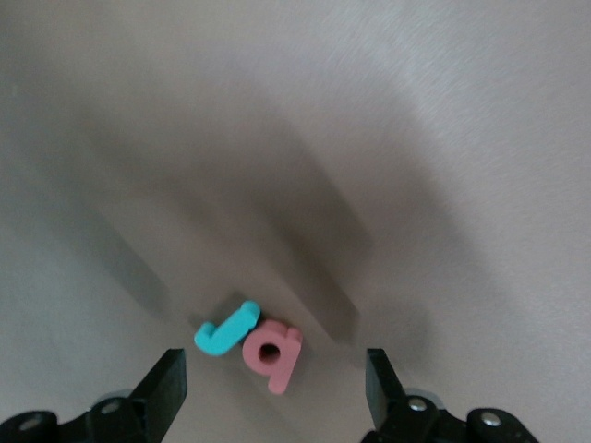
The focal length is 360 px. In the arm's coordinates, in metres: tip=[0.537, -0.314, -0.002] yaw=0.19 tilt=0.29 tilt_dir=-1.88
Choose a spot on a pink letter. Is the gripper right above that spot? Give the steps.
Pink letter: pixel (271, 348)
Going straight down, the gripper lands at: (275, 360)
Gap right in the picture: about -0.002 m
Gap up in the picture: about 0.004 m
Picture right, in the arm's axes = (cos(yaw), sin(yaw)) = (cos(0.19), sin(0.19)) = (0.982, 0.189)
Picture up, in the arm's axes = (-sin(yaw), cos(yaw)) = (-0.189, 0.982)
Move = gap right * picture right + gap up * picture up = -0.002 * (0.982, 0.189) + 0.004 * (-0.189, 0.982) = (-0.003, 0.004) m
New position = tip + move = (0.537, -0.314) + (-0.003, 0.004) = (0.534, -0.310) m
Distance to move = sqrt((-0.003)^2 + 0.004^2) = 0.005 m
Lined up (within 0.02 m)? 0.005 < 0.02, so yes
